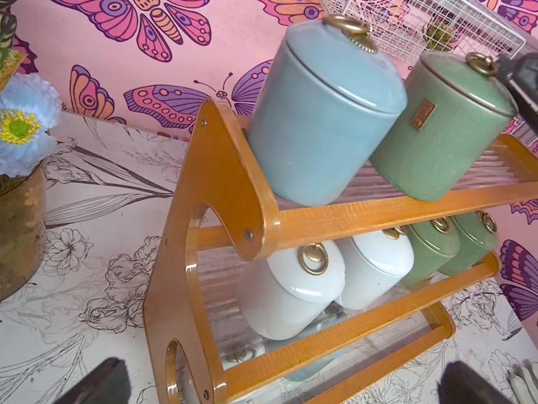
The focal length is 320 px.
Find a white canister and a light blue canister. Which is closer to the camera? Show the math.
White canister: pixel (290, 283), depth ≈ 23.7 cm
Light blue canister: pixel (332, 101), depth ≈ 15.4 cm
Comparison: 15.4 < 23.7
Closer to the camera: light blue canister
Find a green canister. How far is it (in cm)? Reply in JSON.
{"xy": [460, 110], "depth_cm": 21.3}
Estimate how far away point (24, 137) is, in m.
0.226
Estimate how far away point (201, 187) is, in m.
0.226
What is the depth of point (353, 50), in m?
0.161
